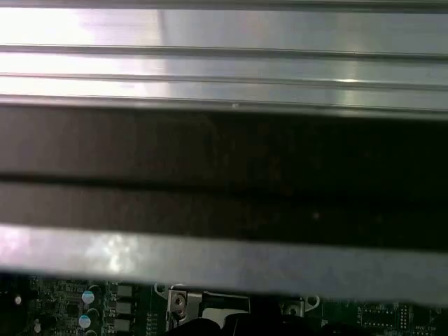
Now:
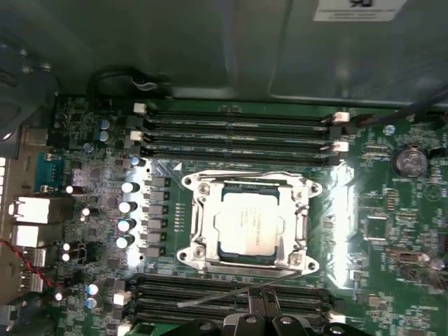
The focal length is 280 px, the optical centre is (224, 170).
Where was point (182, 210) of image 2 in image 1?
[154, 322]
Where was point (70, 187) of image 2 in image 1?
[18, 298]
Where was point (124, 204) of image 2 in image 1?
[85, 318]
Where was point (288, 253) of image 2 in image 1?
out of view
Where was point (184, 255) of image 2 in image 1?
out of view
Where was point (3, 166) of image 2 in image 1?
out of view
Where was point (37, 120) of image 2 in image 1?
out of view
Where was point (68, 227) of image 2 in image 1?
out of view
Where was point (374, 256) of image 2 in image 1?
out of view
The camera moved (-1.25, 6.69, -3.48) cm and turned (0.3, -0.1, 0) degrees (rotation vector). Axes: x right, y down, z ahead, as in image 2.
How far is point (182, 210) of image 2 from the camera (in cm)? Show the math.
Match in image 1: (154, 322)
Lens distortion: small
Without the rotation = (154, 322) rotated by (-0.3, 0.1, 0) degrees = (154, 324)
Shift in y = 324 - 210 = 114 px
Pixels from centre = 324 - 170 = 154 px
Depth = (focal length · move down - pixels from centre · move ahead) / shift = (280 · 6.69 - 154 · (-3.48)) / 114 = (1873.2 - (-535.92)) / 114 = 2409.12 / 114 = 21.1 cm
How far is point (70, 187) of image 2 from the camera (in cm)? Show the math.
Match in image 1: (18, 298)
Lens distortion: small
Without the rotation = (18, 298) rotated by (-0.3, 0.1, 0) degrees = (18, 300)
Shift in y = 300 - 187 = 113 px
Pixels from centre = 300 - 170 = 130 px
Depth = (focal length · move down - pixels from centre · move ahead) / shift = (280 · 6.69 - 130 · (-3.48)) / 113 = (1873.2 - (-452.4)) / 113 = 2325.6 / 113 = 20.6 cm
